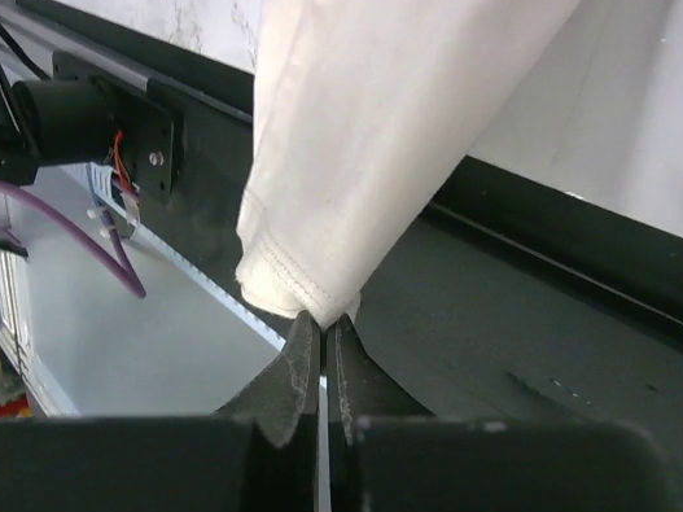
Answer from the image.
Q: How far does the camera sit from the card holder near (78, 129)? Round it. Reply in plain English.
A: I can't spot any card holder.
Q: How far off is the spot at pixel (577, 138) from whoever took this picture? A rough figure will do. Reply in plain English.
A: Along the camera's viewing axis, the spot at pixel (577, 138) is 181 mm out.
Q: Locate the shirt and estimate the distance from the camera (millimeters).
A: (386, 96), 152 mm
